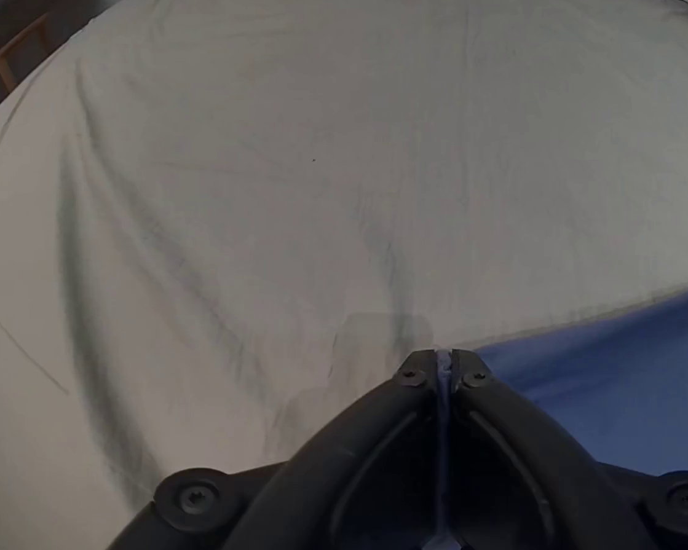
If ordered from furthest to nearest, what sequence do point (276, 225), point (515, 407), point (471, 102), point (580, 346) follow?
point (471, 102) > point (276, 225) > point (580, 346) > point (515, 407)

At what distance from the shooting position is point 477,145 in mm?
233

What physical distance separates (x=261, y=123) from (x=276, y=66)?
10.7cm

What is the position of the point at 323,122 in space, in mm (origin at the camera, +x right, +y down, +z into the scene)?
(-21, -121, 268)

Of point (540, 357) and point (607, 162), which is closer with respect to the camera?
point (540, 357)

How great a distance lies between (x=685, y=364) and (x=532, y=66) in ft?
1.061

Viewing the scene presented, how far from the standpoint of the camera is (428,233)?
202 mm

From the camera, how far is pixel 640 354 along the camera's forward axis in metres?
0.133

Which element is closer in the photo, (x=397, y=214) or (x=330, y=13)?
(x=397, y=214)

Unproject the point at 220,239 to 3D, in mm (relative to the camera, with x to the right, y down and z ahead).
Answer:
(-81, -20, 223)

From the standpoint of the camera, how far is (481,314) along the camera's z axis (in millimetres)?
173

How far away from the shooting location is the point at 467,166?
0.732ft

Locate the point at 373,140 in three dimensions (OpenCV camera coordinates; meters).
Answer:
(0.020, -0.100, 0.249)

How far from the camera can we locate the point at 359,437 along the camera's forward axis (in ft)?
0.239

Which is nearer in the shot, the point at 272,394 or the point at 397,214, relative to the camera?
the point at 272,394

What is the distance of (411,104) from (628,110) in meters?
0.223

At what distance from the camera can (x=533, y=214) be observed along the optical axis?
0.196 m

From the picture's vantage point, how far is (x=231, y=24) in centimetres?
42.8

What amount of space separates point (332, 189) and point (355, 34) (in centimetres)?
25.9

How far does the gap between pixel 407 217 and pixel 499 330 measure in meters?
0.087

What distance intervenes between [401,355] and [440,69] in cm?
27.6

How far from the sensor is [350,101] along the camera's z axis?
0.915 ft

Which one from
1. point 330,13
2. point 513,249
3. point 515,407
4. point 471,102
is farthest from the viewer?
point 330,13
